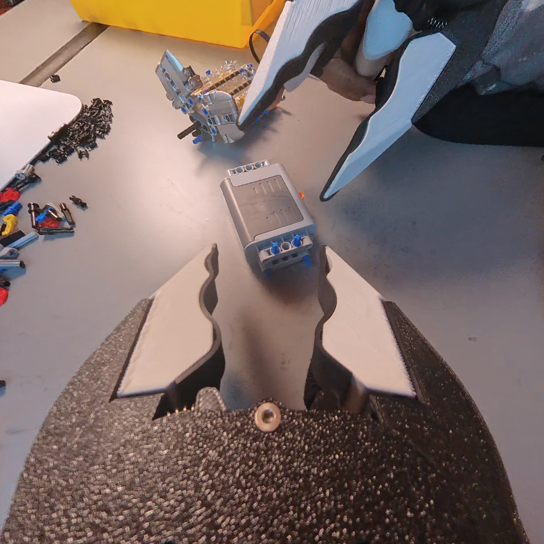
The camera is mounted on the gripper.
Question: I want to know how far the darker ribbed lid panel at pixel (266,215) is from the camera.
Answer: 16.4 centimetres

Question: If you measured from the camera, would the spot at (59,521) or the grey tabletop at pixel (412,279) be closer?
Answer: The spot at (59,521)

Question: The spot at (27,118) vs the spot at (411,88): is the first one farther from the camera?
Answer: Yep

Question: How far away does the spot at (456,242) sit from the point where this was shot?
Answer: 19.2 centimetres

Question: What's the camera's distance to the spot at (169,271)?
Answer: 18.1 centimetres

